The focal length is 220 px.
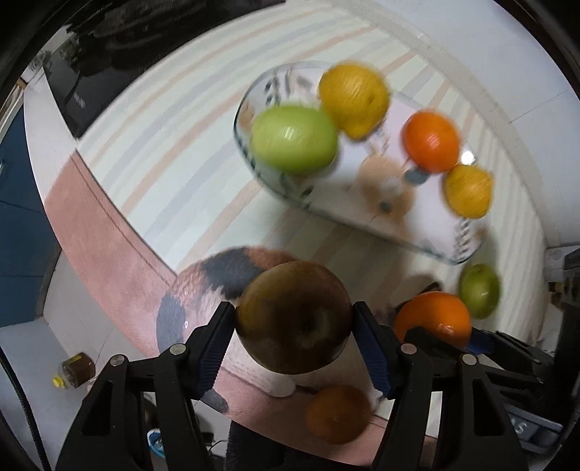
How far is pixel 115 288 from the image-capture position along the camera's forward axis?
152 mm

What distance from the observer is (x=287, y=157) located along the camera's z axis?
129 millimetres

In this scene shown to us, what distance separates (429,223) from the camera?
18.6 centimetres

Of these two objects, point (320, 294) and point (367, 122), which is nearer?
point (320, 294)

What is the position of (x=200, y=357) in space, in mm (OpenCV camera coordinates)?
(-33, 40, 69)

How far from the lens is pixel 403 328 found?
136 millimetres

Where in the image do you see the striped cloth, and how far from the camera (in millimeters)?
(163, 137), 167 millimeters

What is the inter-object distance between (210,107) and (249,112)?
0.184 ft

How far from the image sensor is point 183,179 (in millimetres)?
168

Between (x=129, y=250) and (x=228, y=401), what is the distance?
6.27 inches

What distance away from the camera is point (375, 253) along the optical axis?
0.605ft

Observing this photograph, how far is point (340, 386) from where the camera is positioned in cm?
15.4

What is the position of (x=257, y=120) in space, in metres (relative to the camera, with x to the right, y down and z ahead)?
(-0.023, -0.084, 0.129)

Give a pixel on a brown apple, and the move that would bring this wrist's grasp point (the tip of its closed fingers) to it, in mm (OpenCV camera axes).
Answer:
(293, 317), offset (1, -5, -40)

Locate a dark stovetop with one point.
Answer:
[94, 73]

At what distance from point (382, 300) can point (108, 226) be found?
262 mm

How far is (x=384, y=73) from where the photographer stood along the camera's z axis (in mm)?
207

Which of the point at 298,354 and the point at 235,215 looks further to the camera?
the point at 235,215

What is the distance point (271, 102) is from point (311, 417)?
0.264 metres
